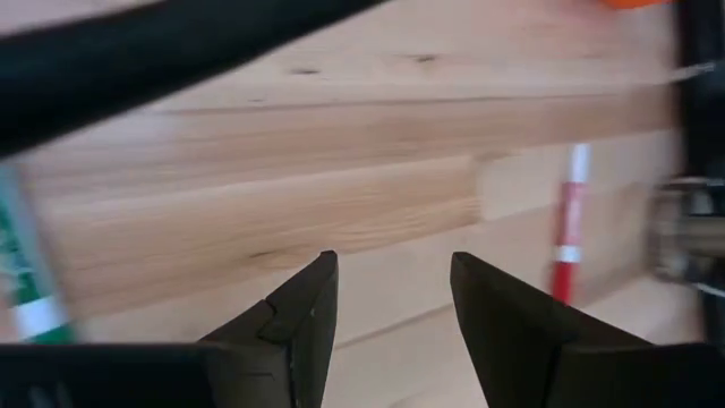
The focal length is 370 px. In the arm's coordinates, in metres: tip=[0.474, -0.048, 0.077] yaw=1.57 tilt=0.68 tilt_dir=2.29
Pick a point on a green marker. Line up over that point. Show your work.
Green marker: pixel (39, 313)
Spot straight below the gripper: (301, 258)
Gap right in the picture ≈ -0.097 m
Gap up in the picture ≈ -0.015 m
Picture right, in the arm's axes = (cos(yaw), sin(yaw)) = (cos(1.57), sin(1.57)) = (0.001, 1.000)
Picture up, in the arm's axes = (-sin(yaw), cos(yaw)) = (-1.000, 0.001)
Move = gap right · picture right + gap up · picture up = -0.097 · (0.001, 1.000) + (-0.015) · (-1.000, 0.001) = (0.015, -0.097) m
Target = tip + move = (0.474, -0.048) + (0.015, -0.097) = (0.489, -0.145) m
Length of the move = √(0.015² + (-0.097)²) = 0.098 m
Already lined up (within 0.02 m)? 0.098 ≥ 0.02, so no
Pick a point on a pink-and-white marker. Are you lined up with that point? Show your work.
Pink-and-white marker: pixel (568, 260)
Spot straight below the gripper: (301, 258)
Gap right in the picture ≈ 0.197 m
Gap up in the picture ≈ -0.007 m
Picture right, in the arm's axes = (cos(yaw), sin(yaw)) = (cos(1.57), sin(1.57)) = (0.001, 1.000)
Picture up, in the arm's axes = (-sin(yaw), cos(yaw)) = (-1.000, 0.001)
Move = gap right · picture right + gap up · picture up = 0.197 · (0.001, 1.000) + (-0.007) · (-1.000, 0.001) = (0.007, 0.197) m
Target = tip + move = (0.474, -0.048) + (0.007, 0.197) = (0.481, 0.149) m
Length of the move = √(0.007² + 0.197²) = 0.197 m
Lined up (within 0.02 m)? 0.197 ≥ 0.02, so no
